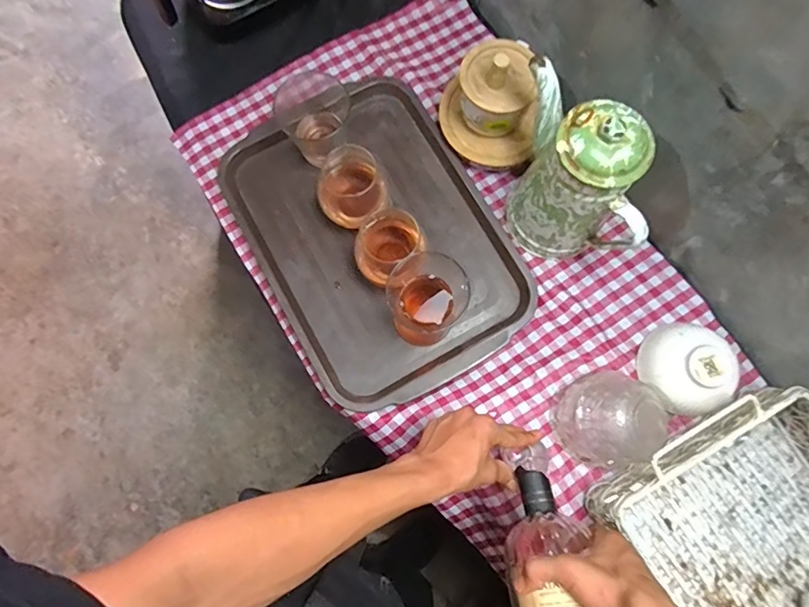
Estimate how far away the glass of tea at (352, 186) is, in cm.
62.7
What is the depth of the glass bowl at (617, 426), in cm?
55.4
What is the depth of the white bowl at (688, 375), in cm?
57.1
